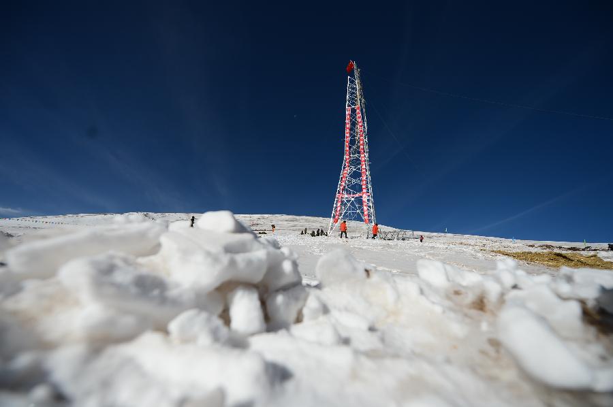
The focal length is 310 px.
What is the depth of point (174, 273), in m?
0.485
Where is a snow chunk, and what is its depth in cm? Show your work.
Position in the image: (82, 247)
Opposite edges: (8, 262), (165, 229)
Apparent size = √((165 − 8)² + (262 − 229)²) = 160 px
Physical size ≈ 25.0 cm
Distance from the camera = focal length × physical size / apparent size = 310 × 25.0 / 160 = 48.4 cm
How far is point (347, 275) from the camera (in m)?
0.657
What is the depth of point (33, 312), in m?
0.406
